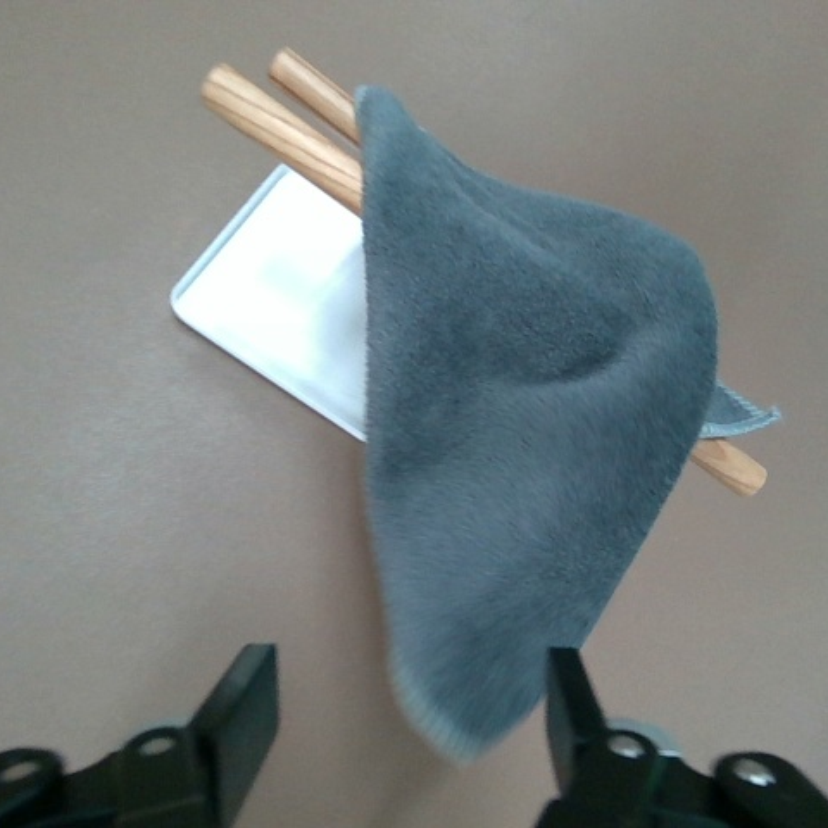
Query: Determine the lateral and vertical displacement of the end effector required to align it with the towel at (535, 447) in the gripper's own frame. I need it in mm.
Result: You'd move 36 millimetres to the right and 50 millimetres up.
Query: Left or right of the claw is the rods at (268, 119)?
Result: Left, that's it.
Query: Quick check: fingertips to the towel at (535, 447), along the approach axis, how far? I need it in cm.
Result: Estimated 5 centimetres.
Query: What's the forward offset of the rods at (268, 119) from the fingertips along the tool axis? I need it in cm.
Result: About 6 centimetres.
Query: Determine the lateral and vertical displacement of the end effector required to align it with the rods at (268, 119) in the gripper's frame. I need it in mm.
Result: In the gripper's own frame, pointing the fingers straight at the rods at (268, 119) calls for a shift of 48 millimetres to the left and 152 millimetres up.
